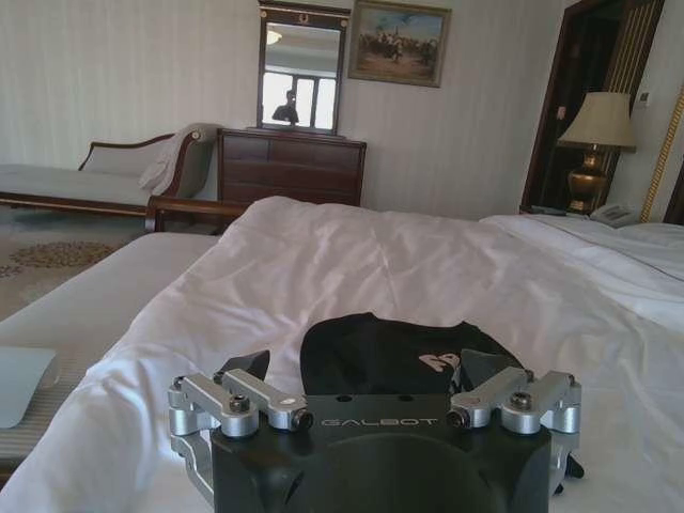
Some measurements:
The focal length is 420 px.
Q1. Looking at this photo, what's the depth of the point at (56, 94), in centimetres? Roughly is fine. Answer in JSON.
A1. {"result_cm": 353}

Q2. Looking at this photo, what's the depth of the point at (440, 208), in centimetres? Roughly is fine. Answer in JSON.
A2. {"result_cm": 394}

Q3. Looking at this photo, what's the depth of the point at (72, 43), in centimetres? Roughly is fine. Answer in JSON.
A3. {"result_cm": 341}

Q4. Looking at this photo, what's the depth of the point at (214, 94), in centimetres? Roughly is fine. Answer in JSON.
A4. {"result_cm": 357}

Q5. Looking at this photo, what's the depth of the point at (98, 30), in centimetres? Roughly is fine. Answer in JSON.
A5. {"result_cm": 339}

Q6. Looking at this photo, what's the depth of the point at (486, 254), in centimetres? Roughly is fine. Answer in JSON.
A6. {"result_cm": 135}

